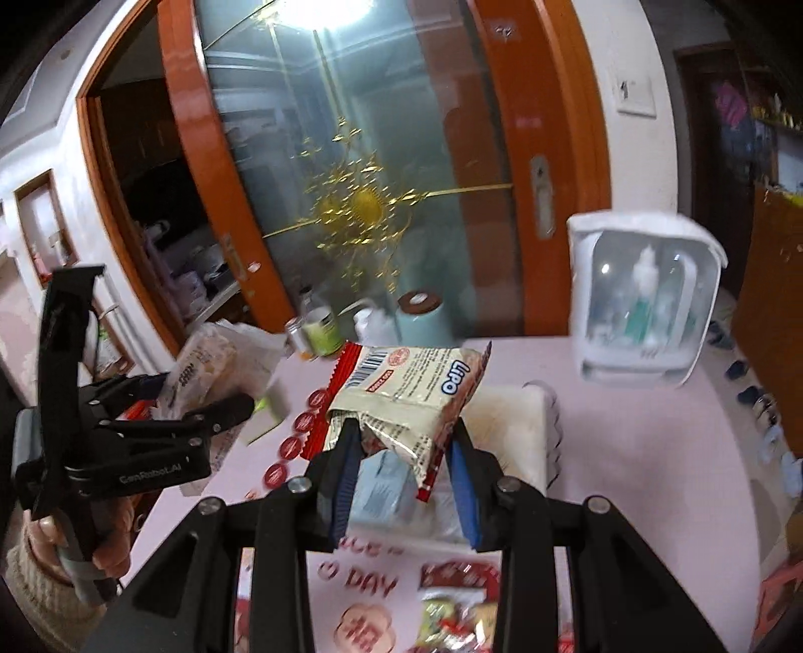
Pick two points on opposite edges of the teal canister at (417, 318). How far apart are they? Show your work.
Actual span ~ 10.2 cm
Opposite edges: (396, 318), (447, 318)
Span in pixels = 447 - 396 = 51 px
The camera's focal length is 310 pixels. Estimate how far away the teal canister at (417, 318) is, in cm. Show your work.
Distance from the camera = focal length * actual span / span in pixels = 310 * 10.2 / 51 = 62.0 cm
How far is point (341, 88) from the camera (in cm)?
43.8
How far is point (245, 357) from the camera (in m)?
0.173
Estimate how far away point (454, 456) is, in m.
0.104
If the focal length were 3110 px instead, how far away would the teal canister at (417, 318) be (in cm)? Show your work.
Distance from the camera = focal length * actual span / span in pixels = 3110 * 10.2 / 51 = 622.0 cm
